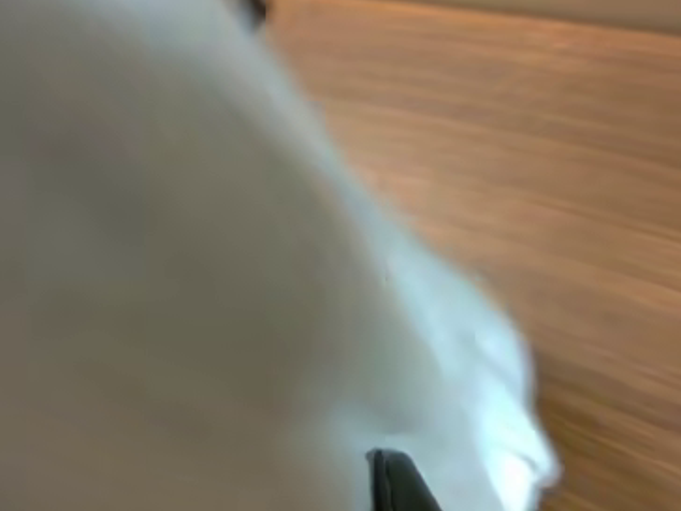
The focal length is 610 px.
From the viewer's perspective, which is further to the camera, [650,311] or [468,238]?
[468,238]

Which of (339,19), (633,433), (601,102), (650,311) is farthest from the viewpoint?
(339,19)

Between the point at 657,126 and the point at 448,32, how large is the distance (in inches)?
6.45

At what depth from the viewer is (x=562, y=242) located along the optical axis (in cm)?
31.1

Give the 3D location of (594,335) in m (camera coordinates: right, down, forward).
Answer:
(0.121, 0.038, 0.281)

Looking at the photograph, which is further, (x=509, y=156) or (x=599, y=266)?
(x=509, y=156)

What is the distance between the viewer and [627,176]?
0.317 metres

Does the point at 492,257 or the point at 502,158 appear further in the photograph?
the point at 502,158

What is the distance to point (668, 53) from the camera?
0.347 m

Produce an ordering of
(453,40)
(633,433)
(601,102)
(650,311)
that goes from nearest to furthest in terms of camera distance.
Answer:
(633,433) < (650,311) < (601,102) < (453,40)

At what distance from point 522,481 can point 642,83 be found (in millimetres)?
238

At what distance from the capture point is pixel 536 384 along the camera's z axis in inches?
11.03

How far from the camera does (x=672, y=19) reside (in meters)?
0.347

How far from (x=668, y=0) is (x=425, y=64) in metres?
0.153

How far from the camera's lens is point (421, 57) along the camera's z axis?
42.1 centimetres

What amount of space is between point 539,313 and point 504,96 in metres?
0.152

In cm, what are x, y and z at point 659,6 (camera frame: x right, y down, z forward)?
(18.8, -14.7, 34.4)

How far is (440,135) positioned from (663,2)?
150mm

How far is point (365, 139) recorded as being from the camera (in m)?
0.400

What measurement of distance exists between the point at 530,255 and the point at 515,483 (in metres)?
0.118

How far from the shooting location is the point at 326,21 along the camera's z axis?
478mm

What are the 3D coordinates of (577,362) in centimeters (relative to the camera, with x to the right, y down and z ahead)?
(11.2, 5.0, 27.8)

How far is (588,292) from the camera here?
29.3 centimetres
